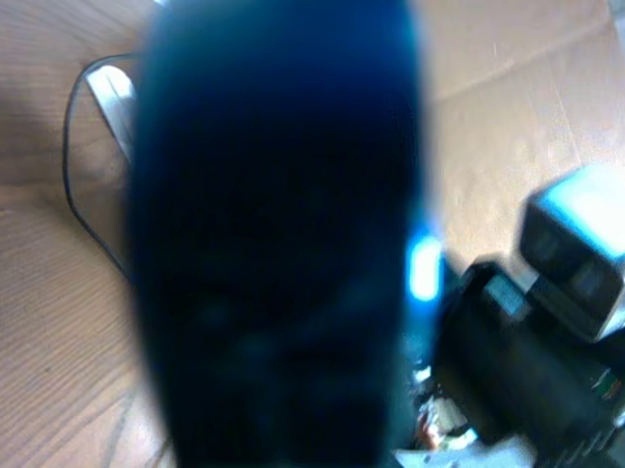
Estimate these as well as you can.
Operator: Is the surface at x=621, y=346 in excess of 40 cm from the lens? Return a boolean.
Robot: False
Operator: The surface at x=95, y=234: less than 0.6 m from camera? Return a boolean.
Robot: True
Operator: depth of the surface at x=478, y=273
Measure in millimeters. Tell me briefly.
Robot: The camera is separated from the surface at x=478, y=273 by 199 mm.
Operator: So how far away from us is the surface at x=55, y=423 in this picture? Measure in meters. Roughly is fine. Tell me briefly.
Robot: Relative to the camera, the surface at x=55, y=423 sits at a depth of 0.30 m.
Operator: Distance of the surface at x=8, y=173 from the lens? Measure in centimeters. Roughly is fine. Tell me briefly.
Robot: From the viewpoint of this photo, the surface at x=8, y=173 is 34 cm away.
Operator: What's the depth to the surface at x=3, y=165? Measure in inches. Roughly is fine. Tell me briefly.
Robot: The distance from the camera to the surface at x=3, y=165 is 13 in.
